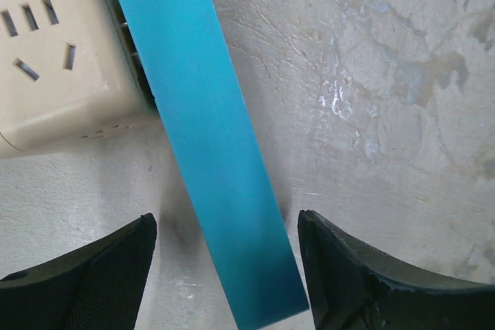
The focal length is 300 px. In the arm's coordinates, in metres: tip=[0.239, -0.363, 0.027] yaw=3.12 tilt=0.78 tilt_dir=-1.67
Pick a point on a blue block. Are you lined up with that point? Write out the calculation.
Blue block: at (174, 27)
Where the gripper would land, going straight down: (231, 216)
Offset right in the picture ~ -0.022 m
Offset up in the picture ~ 0.076 m
Picture right, in the arm's axes = (cos(yaw), sin(yaw)) = (cos(3.12), sin(3.12)) = (-1.000, 0.022)
Picture up, in the arm's axes = (-sin(yaw), cos(yaw)) = (-0.022, -1.000)
Move = offset right * picture right + offset up * picture up = -0.022 * (-1.000, 0.022) + 0.076 * (-0.022, -1.000) = (0.020, -0.076) m
Target = tip + move = (0.239, -0.363) + (0.020, -0.076) = (0.259, -0.439) m
Distance to move = sqrt(0.020**2 + (-0.076)**2) = 0.079 m
Lined up (within 0.02 m)? 0.079 >= 0.02, so no
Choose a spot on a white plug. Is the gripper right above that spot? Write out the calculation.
White plug: at (51, 92)
Where the gripper would land, going straight down: (231, 216)
Offset right in the picture ~ -0.058 m
Offset up in the picture ~ 0.052 m
Picture right, in the arm's axes = (cos(yaw), sin(yaw)) = (cos(3.12), sin(3.12)) = (-1.000, 0.022)
Picture up, in the arm's axes = (-sin(yaw), cos(yaw)) = (-0.022, -1.000)
Move = offset right * picture right + offset up * picture up = -0.058 * (-1.000, 0.022) + 0.052 * (-0.022, -1.000) = (0.057, -0.053) m
Target = tip + move = (0.239, -0.363) + (0.057, -0.053) = (0.296, -0.416) m
Distance to move = sqrt(0.057**2 + (-0.053)**2) = 0.078 m
Lined up (within 0.02 m)? 0.078 >= 0.02, so no
